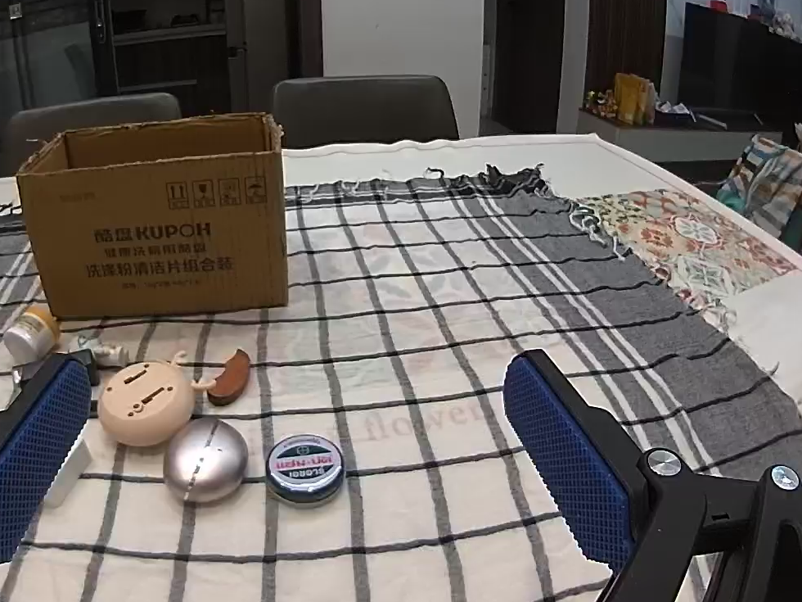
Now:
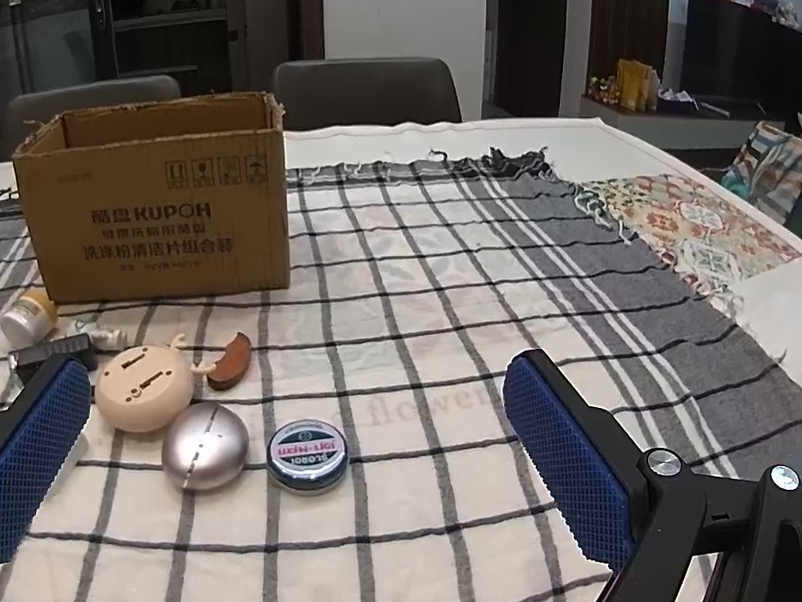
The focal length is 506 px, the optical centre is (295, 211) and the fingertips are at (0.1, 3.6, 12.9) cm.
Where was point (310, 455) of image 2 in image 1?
[307, 468]
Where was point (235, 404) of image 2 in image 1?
[234, 419]
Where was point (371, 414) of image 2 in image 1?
[367, 429]
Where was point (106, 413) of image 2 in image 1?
[109, 427]
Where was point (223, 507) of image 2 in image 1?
[223, 519]
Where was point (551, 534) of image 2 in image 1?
[542, 544]
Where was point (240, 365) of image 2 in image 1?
[239, 381]
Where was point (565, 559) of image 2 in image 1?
[557, 569]
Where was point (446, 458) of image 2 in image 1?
[440, 471]
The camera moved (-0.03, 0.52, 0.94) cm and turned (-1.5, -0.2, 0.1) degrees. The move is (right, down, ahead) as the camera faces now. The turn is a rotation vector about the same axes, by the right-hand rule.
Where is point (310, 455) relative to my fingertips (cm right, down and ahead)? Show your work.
Same point in image 1: (307, 468)
Lens distortion: too large to triangulate
Depth ≈ 27.2 cm
Right of the camera ≈ 0.9 cm
Down from the camera ≈ 14.3 cm
From the fingertips = (right, down, depth) - fingertips = (0.9, 14.3, 27.2) - (0.1, 3.6, 12.9) = (0.8, 10.7, 14.3) cm
Between the fingers? no
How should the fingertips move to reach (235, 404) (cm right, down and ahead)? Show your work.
Same point in image 1: (234, 419)
Lens distortion: small
With the camera's turn undone = (234, 419) rotated by (1.5, 0.2, -0.1) degrees = (237, 404)
Disparity in x = 237 - 235 = 2 px, too small to triangulate
Depth ≈ 33.5 cm
Right of the camera ≈ -4.2 cm
Down from the camera ≈ 13.5 cm
From the fingertips = (right, down, depth) - fingertips = (-4.2, 13.5, 33.5) - (0.1, 3.6, 12.9) = (-4.3, 9.9, 20.6) cm
Between the fingers? no
